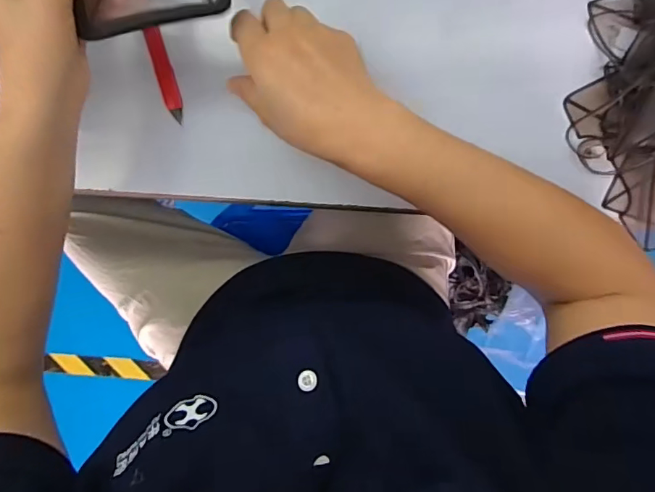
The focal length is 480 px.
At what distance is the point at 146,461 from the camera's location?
0.242m

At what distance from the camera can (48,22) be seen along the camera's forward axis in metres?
0.268

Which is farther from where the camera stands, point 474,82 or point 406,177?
point 474,82

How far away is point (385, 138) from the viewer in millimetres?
282

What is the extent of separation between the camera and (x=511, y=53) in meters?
0.363

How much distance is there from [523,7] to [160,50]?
0.928 ft

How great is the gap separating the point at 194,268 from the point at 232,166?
9.15 inches

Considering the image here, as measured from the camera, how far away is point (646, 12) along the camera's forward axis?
1.102 ft

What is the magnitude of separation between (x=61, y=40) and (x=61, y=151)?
2.71 inches

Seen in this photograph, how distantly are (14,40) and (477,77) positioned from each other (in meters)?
0.317

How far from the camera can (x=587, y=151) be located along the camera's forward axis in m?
0.364

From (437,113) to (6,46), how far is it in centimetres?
29.8

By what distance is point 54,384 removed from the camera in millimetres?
1220

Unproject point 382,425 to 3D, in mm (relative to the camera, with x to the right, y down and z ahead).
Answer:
(27, 90, 244)

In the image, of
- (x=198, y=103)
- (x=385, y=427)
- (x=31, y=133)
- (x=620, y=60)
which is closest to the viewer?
(x=385, y=427)

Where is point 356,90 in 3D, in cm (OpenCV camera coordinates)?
(1.7, -9.4, 28.5)

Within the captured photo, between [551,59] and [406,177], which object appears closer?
[406,177]

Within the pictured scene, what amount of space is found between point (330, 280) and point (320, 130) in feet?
0.560

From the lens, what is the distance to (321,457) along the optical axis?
0.801 ft

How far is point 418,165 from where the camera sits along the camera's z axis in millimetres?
283

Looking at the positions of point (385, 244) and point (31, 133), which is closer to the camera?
point (31, 133)

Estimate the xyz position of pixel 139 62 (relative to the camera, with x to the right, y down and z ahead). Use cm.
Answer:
(-16.8, -16.4, 41.3)

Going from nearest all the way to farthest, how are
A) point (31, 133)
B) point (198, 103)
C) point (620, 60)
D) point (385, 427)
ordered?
point (385, 427) → point (31, 133) → point (620, 60) → point (198, 103)
